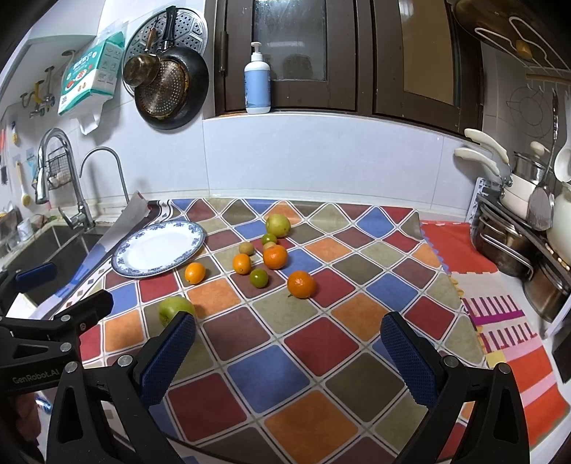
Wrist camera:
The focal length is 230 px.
Let me know the depth of the spot at pixel (435, 327). In cm, please. Just the number. 25
What is the Euclidean distance between the spot at pixel (300, 366) and the spot at pixel (435, 327)? In cm, please. Just the number. 20
Please report the distance between the lens and the blue-rimmed white plate @ (159, 248). In cm, please. Just the number. 43
Distance, the blue-rimmed white plate @ (159, 248) to the spot at pixel (145, 388)? In cm, please. Just the number. 44
What distance separates the spot at pixel (222, 155) from the camera? In cm, please. Just the number. 52
Is it the spot at pixel (466, 188) or the spot at pixel (145, 388) that's farther from the camera? spot at pixel (466, 188)
What's the depth of the spot at pixel (426, 133) in this frame? In cm, please. Just the number. 42
checking depth order, the spot at pixel (300, 366) or the spot at pixel (407, 93) nearer the camera? spot at pixel (300, 366)
